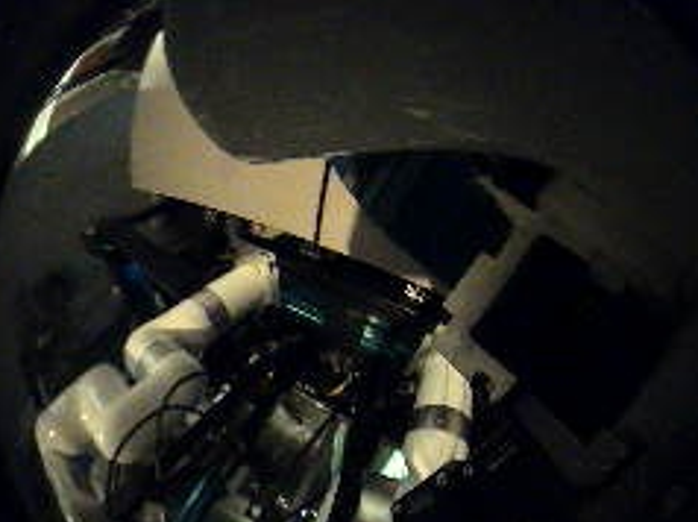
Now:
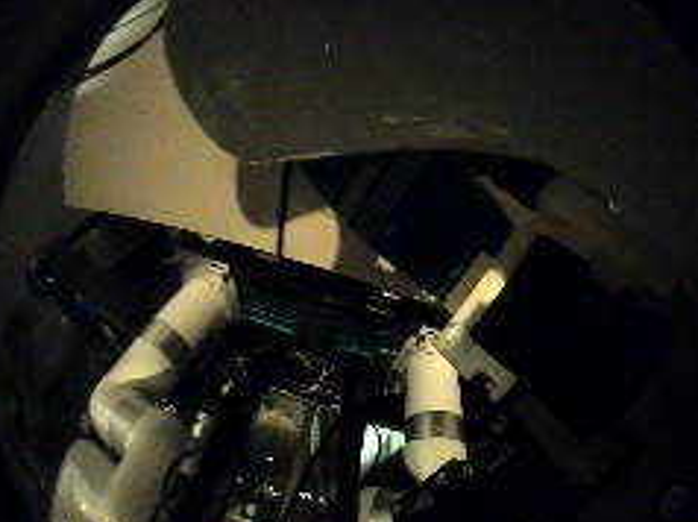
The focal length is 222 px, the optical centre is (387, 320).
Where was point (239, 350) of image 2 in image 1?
[272, 334]
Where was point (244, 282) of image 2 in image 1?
[287, 273]
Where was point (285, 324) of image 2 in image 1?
[317, 313]
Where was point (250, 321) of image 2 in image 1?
[287, 308]
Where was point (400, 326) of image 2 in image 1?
[416, 324]
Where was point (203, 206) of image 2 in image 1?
[253, 196]
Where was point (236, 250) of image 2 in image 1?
[281, 239]
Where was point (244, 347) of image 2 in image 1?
[278, 332]
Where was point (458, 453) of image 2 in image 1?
[460, 452]
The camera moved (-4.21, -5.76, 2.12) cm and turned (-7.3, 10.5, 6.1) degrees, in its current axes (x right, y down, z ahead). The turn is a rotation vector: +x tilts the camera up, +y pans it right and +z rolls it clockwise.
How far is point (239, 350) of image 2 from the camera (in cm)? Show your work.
Same point in image 1: (272, 334)
Lens distortion: too large to triangulate
Depth ≈ 46.3 cm
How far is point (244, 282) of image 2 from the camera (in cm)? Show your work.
Same point in image 1: (287, 273)
Lens distortion: too large to triangulate
Depth ≈ 34.7 cm
